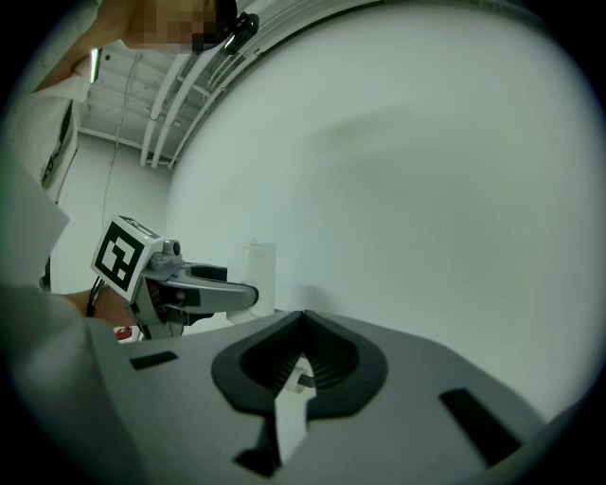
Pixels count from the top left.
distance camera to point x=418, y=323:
15 cm.
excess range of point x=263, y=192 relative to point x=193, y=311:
22 cm.
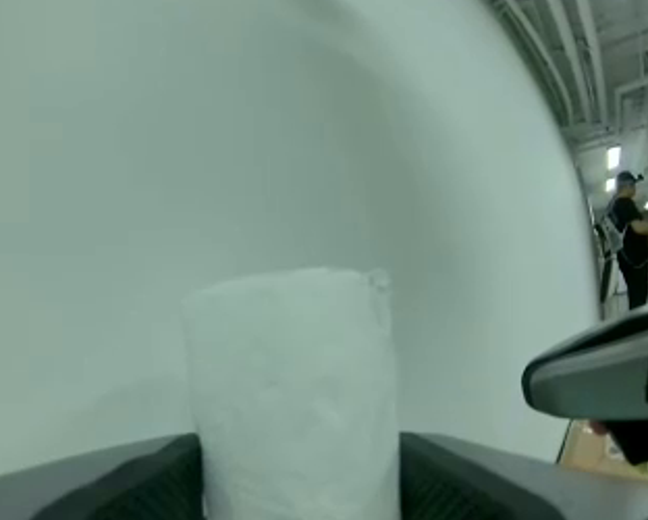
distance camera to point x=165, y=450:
7 cm.
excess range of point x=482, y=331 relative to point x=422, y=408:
10 cm.
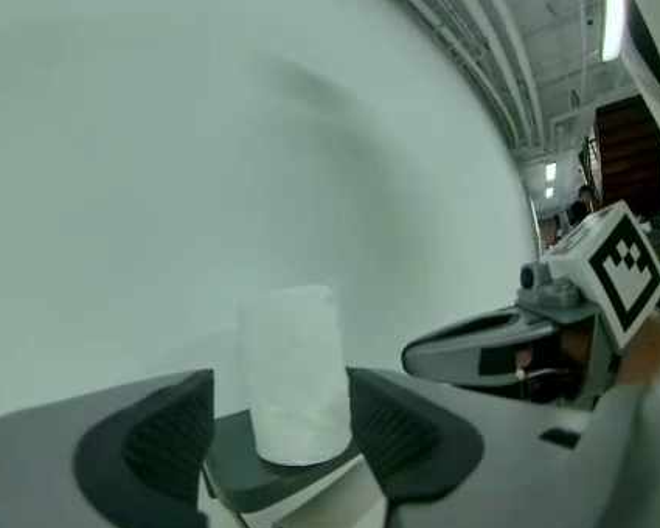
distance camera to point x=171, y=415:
5 cm.
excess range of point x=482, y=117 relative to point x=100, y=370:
114 cm.
